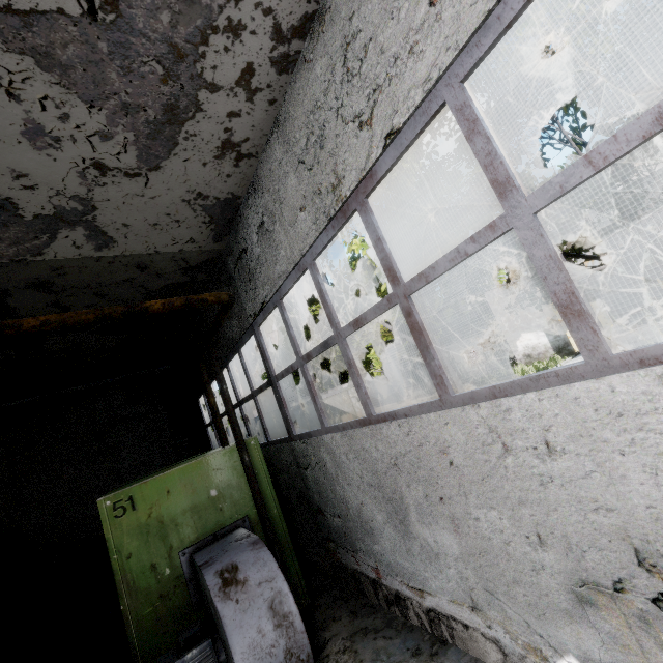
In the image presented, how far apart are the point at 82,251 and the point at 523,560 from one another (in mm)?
7325

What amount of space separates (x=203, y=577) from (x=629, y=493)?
3.83 meters

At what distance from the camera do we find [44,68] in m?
3.12

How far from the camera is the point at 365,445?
443 centimetres

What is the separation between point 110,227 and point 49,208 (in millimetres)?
831

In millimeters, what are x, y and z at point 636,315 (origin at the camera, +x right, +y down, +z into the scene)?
(25079, -1320, 27250)

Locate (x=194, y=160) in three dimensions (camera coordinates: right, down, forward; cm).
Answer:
(-196, -244, 472)

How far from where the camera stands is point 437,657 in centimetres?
374

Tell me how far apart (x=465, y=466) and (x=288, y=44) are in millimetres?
4873

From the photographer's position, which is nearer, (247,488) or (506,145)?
(247,488)

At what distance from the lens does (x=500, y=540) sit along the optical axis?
9.86ft

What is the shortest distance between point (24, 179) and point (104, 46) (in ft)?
6.74

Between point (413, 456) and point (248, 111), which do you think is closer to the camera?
point (413, 456)

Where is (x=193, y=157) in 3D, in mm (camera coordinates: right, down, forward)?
(-1952, -2450, 4680)

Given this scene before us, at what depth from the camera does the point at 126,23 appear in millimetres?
3027

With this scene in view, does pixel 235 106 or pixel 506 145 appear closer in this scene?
pixel 235 106

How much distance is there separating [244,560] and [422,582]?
2182mm

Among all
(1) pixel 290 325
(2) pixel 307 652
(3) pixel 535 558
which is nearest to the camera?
(3) pixel 535 558

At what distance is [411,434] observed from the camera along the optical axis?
366 cm

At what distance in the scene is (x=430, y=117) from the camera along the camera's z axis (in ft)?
9.08

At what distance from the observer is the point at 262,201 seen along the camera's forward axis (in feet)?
17.6

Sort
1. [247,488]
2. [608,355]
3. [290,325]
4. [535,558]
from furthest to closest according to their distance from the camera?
[290,325], [247,488], [535,558], [608,355]

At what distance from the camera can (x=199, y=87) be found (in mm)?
3803
